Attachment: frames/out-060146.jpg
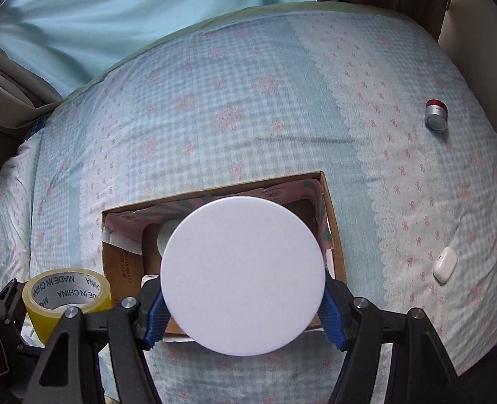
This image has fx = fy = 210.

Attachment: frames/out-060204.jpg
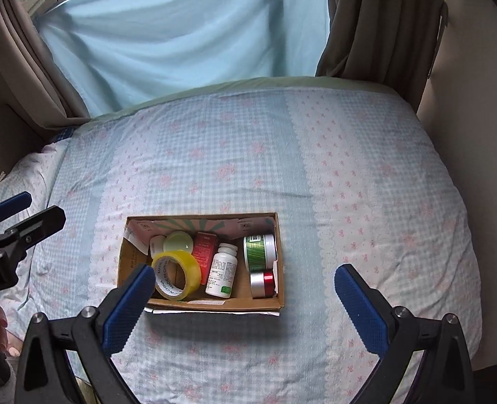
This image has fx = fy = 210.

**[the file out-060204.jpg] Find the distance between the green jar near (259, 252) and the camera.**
The camera is 0.368 m from the green jar near (259, 252).

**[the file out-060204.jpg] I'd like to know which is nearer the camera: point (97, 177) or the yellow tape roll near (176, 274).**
That would be the yellow tape roll near (176, 274).

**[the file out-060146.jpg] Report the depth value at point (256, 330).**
Estimated at 0.074 m.

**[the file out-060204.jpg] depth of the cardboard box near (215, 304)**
About 0.330 m from the camera.

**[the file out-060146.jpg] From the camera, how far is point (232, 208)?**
Somewhere near 0.087 m.

